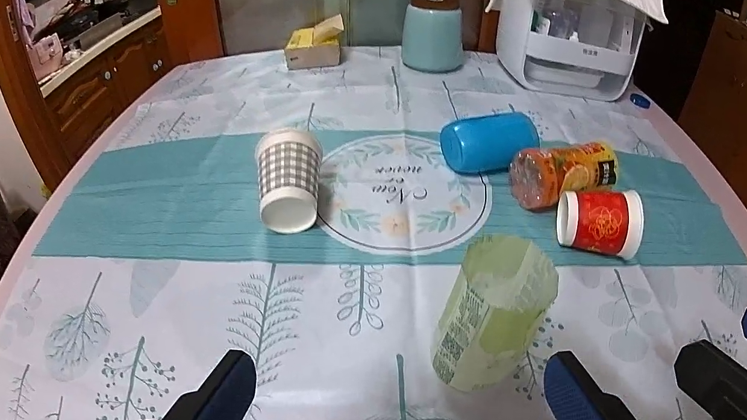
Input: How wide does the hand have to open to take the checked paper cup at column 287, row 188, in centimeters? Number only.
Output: 5.9
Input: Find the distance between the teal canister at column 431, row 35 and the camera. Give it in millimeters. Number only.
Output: 560
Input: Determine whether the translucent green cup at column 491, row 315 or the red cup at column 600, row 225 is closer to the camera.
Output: translucent green cup
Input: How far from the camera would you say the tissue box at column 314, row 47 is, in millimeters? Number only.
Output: 592
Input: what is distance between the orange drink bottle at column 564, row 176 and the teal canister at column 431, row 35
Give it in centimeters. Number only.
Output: 38.4
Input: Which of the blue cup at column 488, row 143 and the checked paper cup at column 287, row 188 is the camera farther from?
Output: blue cup
